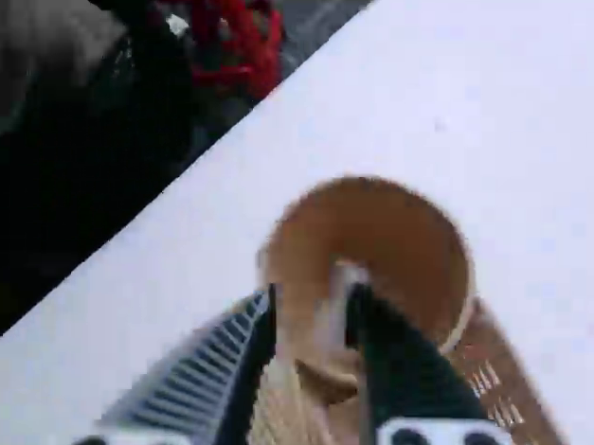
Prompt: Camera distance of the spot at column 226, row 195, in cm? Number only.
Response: 34.6

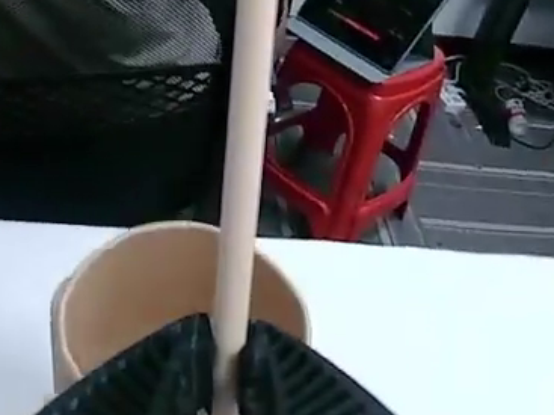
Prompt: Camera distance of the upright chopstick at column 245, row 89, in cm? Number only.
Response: 11.8

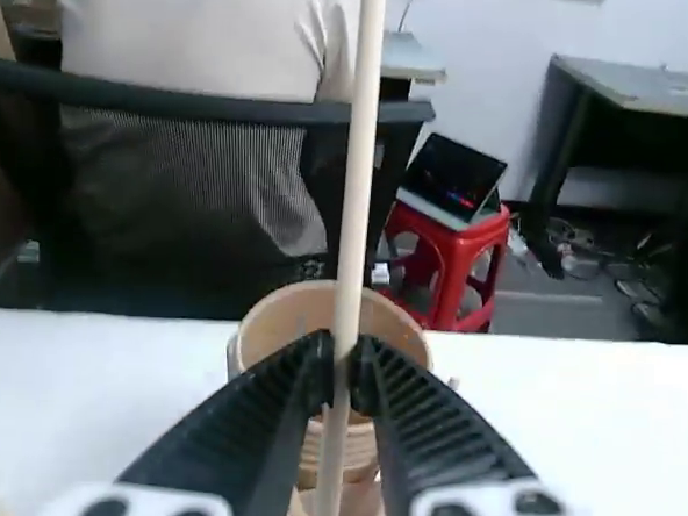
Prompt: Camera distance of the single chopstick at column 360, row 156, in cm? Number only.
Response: 12.9

